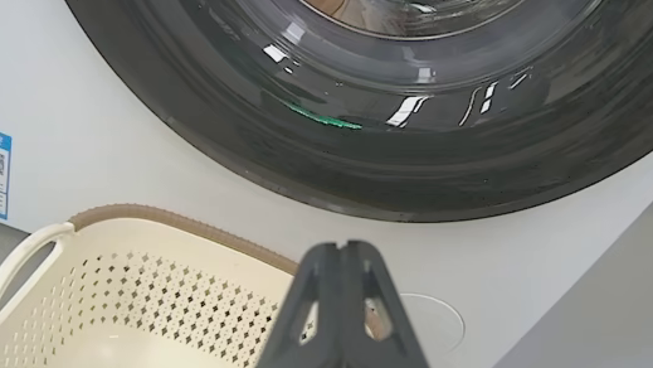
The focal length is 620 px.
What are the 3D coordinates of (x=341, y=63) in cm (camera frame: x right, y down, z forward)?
(1.0, -8.5, 43.2)

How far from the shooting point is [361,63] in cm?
43.3

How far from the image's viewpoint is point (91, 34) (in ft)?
1.337

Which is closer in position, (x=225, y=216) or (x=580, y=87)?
(x=580, y=87)

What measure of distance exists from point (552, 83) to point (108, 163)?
352mm

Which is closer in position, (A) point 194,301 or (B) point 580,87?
(B) point 580,87

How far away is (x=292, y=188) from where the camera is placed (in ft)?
1.488

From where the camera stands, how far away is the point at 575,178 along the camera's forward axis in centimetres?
41.3

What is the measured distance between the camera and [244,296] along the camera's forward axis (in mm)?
542

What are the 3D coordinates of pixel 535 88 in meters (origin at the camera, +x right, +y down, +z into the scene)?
(0.137, -0.062, 0.395)

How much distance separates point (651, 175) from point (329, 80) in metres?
0.256

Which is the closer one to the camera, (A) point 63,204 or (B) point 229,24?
(B) point 229,24

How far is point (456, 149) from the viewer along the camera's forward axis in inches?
16.55

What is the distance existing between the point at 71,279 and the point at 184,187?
0.368ft

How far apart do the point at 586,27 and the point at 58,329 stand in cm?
45.6

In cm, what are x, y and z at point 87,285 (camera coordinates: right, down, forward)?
(-19.8, 8.4, 52.2)

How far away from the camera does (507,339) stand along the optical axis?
23.33 inches

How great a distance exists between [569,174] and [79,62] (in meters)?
0.358

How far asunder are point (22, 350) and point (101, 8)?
25.8cm

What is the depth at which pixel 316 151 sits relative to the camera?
1.420 ft

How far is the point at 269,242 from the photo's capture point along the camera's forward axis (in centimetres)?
54.7
